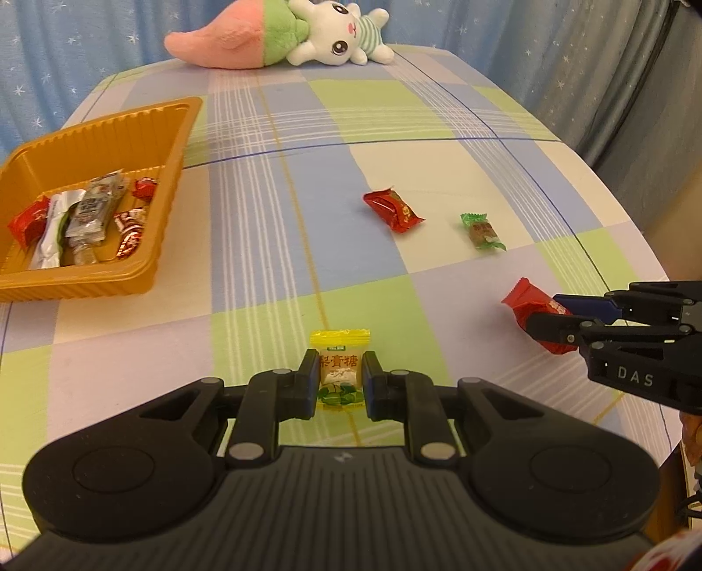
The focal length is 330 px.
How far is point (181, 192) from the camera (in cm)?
28.0
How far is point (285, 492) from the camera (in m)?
0.050
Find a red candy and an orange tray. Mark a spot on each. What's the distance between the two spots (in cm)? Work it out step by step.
Red candy: at (386, 203), depth ≈ 26.8 cm
Orange tray: at (145, 141), depth ≈ 27.4 cm
Gap in the image plane ≈ 25.5 cm
Depth gap = 27.4 − 26.8 = 0.6 cm
Distance = √(gap in the image plane² + depth gap²) = √(25.5² + 0.6²) = 25.5 cm
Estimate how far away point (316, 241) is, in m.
0.260
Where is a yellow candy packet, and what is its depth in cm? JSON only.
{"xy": [342, 348], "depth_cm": 15.7}
